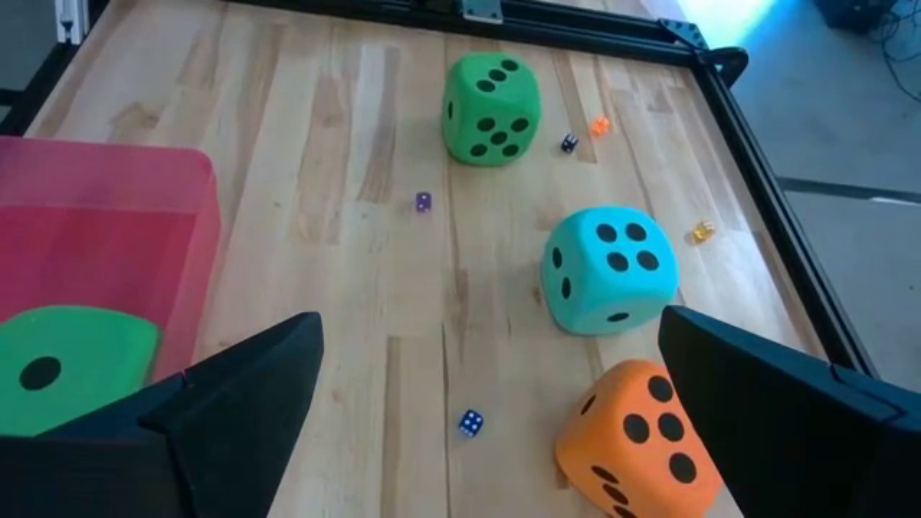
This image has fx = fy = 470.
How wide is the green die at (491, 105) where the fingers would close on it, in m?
~0.095 metres
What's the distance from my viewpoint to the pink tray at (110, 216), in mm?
~371 millimetres
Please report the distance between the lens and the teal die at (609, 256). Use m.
~0.344 metres
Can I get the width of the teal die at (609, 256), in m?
~0.104 metres
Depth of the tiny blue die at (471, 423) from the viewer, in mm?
~332 millimetres
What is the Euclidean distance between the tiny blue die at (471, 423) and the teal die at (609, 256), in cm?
~15.6 centimetres
